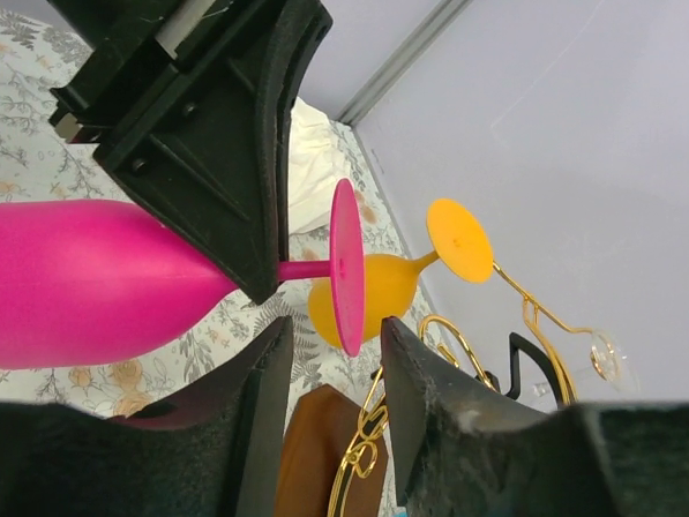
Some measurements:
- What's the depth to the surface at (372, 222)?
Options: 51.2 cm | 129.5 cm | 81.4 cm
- 81.4 cm
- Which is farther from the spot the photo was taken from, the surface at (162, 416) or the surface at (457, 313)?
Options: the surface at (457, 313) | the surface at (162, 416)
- the surface at (457, 313)
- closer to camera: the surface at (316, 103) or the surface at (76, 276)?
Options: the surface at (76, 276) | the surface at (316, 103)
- the surface at (76, 276)
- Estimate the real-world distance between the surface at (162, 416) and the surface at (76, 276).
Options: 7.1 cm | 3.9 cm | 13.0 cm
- 13.0 cm
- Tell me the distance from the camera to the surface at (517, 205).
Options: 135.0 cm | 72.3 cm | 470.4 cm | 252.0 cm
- 72.3 cm
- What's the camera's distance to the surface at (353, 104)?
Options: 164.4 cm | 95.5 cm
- 95.5 cm
